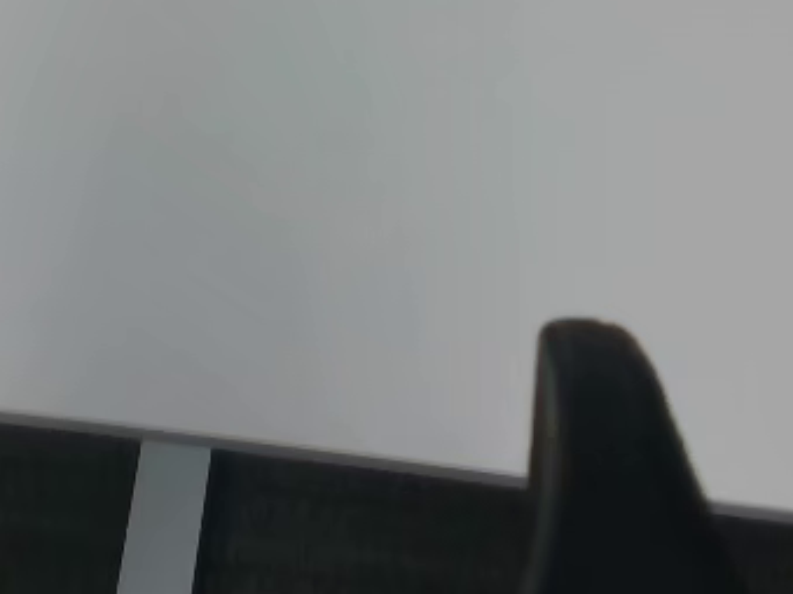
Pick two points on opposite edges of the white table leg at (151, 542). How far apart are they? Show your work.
Actual size ≈ 7.1 cm
Edge pixels: (124, 538), (198, 549)
Apparent size = √((198 - 124)² + (549 - 538)²) = 75 px
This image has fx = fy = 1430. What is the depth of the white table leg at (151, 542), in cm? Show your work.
Depth = focal length × actual size / apparent size = 1430 × 7.1 / 75 = 135.4 cm
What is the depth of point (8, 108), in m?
0.53
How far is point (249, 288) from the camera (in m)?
0.49
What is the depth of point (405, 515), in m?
1.38
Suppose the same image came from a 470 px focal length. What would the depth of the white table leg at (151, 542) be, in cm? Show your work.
Depth = focal length × actual size / apparent size = 470 × 7.1 / 75 = 44.5 cm
